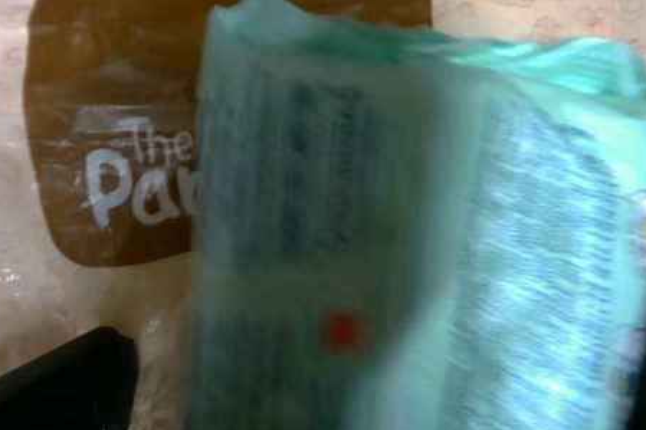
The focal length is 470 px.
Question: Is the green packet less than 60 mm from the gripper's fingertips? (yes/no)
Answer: Yes.

